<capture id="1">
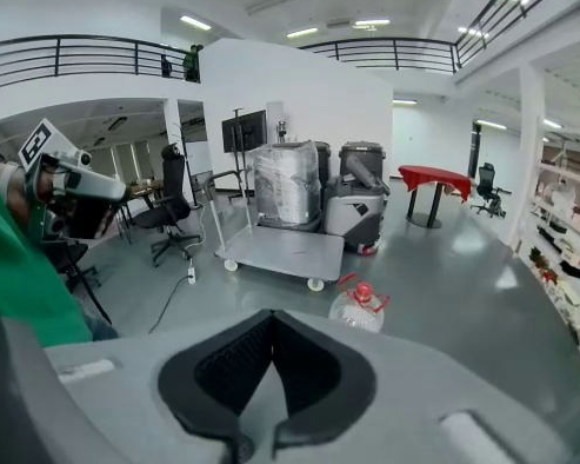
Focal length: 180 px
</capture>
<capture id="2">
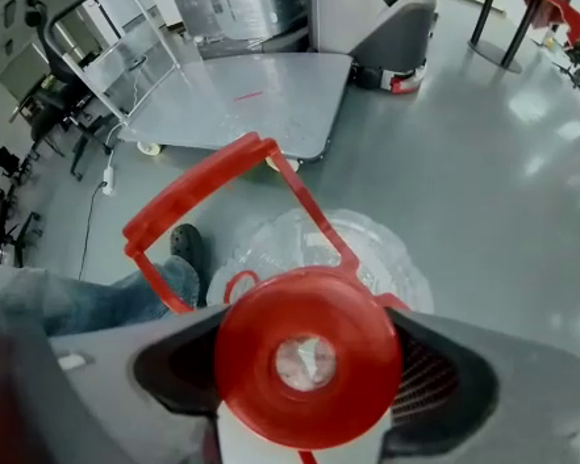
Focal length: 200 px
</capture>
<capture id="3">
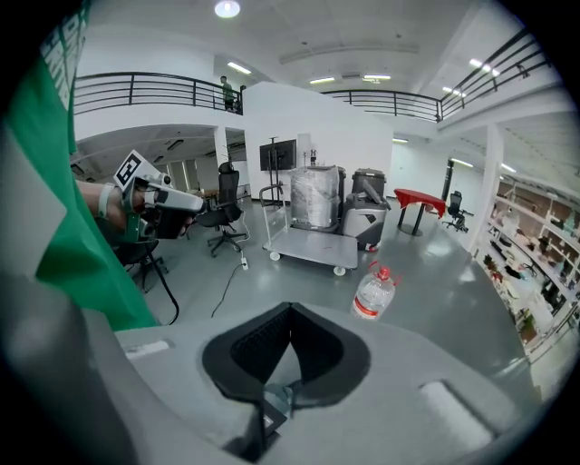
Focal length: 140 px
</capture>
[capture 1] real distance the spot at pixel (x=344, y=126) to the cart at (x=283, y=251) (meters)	2.44
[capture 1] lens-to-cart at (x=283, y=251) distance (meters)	1.56
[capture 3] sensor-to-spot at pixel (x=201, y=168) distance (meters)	6.24
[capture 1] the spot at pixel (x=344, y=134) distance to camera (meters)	2.74
